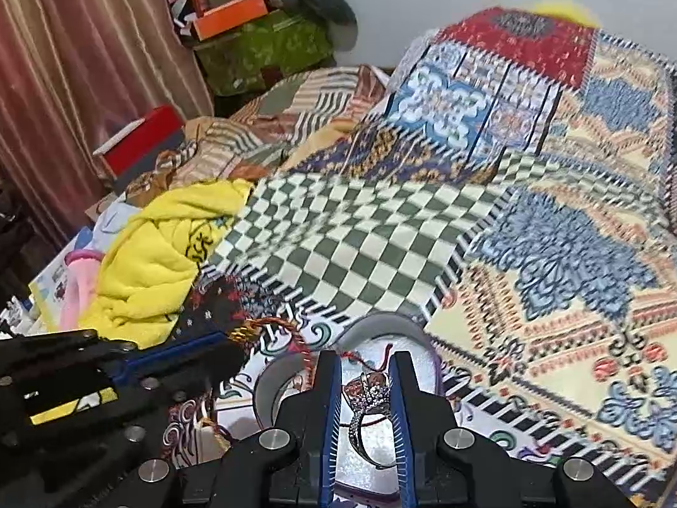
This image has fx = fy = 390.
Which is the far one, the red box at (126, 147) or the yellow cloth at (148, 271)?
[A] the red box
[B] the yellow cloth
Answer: A
